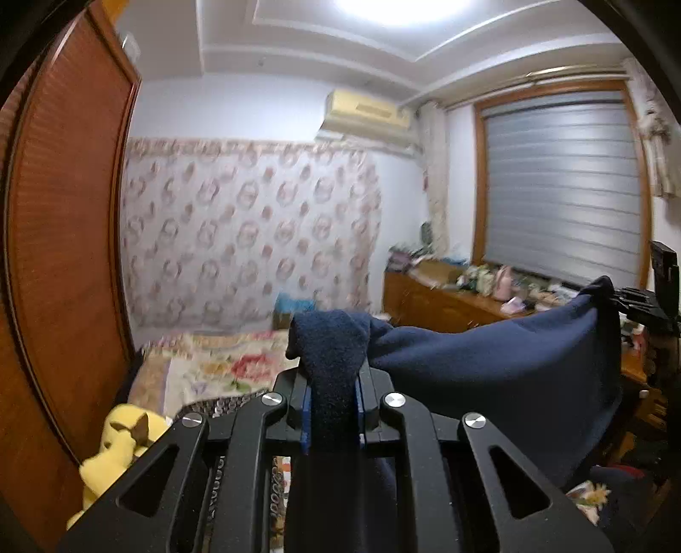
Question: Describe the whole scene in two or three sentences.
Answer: In a bedroom with white walls, a dark blue cloth is stretched between a black gripper in the foreground and another at the right edge. Behind it are a bed with floral bedding, a patterned curtain and a wall-mounted air conditioner, with a tall reddish-brown wooden wardrobe and a yellow plush toy on the left. On the right, a wooden cabinet cluttered with small items stands below a window covered by a grey blind.

Question: Give me the range from the camera to the bed located at [221, 361].
Answer: Depth: 4 feet.

Question: am i right that the surface at [502, 320] is further from camera than the surface at [408, 178]
Answer yes or no.
Answer: No.

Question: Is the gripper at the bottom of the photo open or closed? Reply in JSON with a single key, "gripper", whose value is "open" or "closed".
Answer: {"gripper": "closed"}

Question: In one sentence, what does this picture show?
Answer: A black gripper holds up a dark blue cloth in a bedroom, with a second gripper at the right holding the cloth's other end.

Question: Kindly provide the distance between the surface at [278, 291] and the bed located at [221, 361].
Answer: Around 3 feet, point to point.

